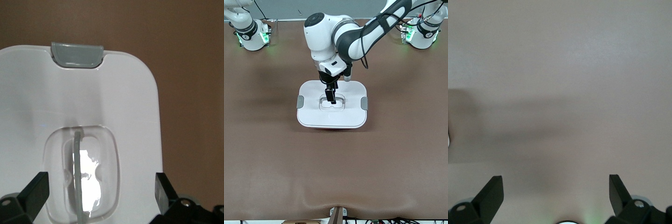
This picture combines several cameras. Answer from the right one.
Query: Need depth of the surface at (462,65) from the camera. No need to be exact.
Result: approximately 22 inches
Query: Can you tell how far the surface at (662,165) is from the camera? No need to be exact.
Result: approximately 24 inches
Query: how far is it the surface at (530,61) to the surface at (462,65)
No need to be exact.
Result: approximately 8 inches
